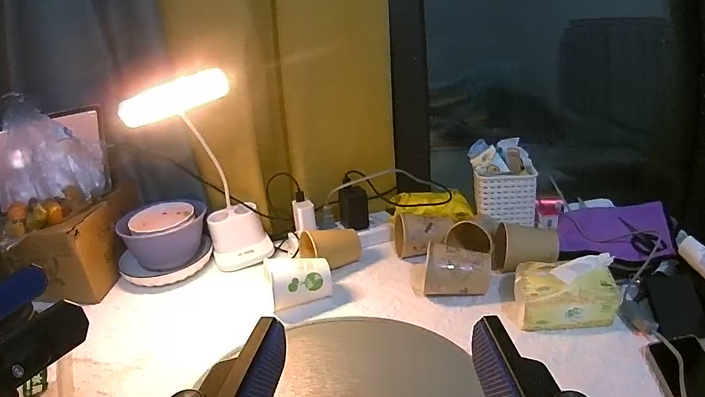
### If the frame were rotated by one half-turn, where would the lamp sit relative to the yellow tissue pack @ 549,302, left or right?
Right.

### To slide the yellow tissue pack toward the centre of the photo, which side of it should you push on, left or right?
Right.

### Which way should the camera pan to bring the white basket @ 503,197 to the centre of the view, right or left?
Right.

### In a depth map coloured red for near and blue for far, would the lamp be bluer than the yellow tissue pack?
Yes.

